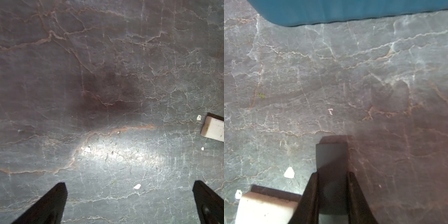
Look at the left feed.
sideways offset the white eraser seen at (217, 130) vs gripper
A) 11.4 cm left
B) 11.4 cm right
B

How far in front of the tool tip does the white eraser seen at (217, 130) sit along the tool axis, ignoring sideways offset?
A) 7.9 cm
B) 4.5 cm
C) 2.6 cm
A

